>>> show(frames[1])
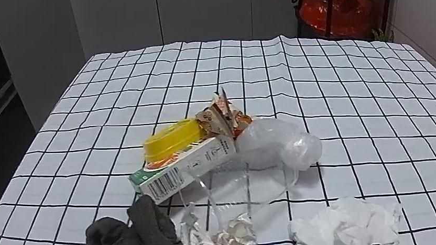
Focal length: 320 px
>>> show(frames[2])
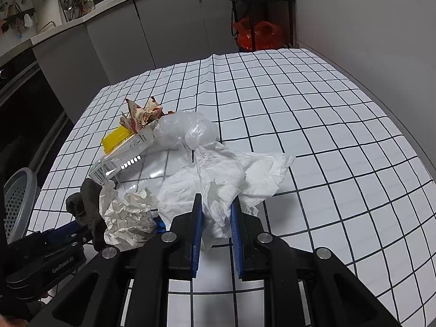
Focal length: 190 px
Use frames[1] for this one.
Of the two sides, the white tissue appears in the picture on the right.
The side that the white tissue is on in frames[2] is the left.
